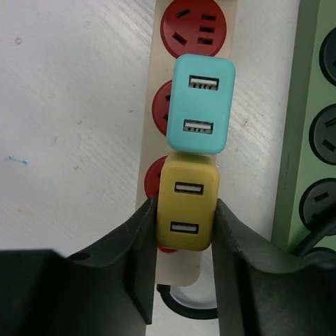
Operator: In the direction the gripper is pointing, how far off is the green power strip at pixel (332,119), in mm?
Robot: 46 mm
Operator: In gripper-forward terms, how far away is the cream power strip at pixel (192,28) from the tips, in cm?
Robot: 7.6 cm
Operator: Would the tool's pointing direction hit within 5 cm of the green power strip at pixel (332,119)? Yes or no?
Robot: no
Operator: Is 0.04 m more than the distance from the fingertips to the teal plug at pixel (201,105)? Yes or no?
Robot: no
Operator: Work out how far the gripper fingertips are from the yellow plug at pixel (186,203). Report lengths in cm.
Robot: 2.7 cm
